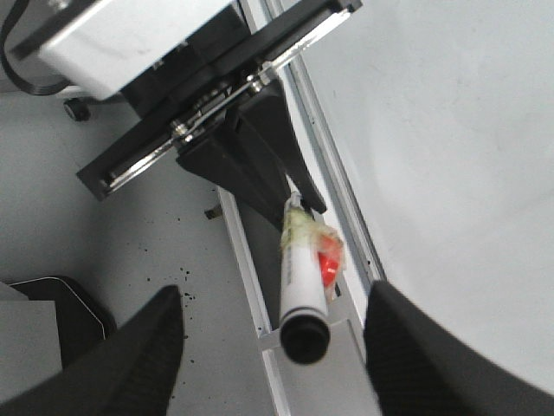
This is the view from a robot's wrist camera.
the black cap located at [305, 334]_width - 0.014 m.
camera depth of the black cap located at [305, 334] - 0.118 m.
